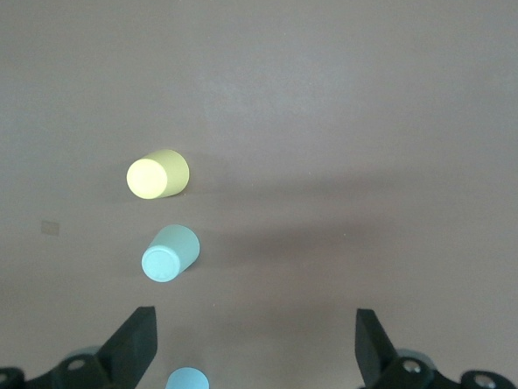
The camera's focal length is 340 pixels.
### How far to go forward till I'm level with the yellow cup at (160, 174)?
A) 0.55 m B) 0.31 m
B

### In the image from the wrist camera, what shift lines the gripper up on the yellow cup at (160, 174)?
A) left by 0.15 m and down by 0.05 m B) right by 0.15 m and up by 0.05 m C) left by 0.15 m and up by 0.05 m D) right by 0.15 m and down by 0.05 m
C

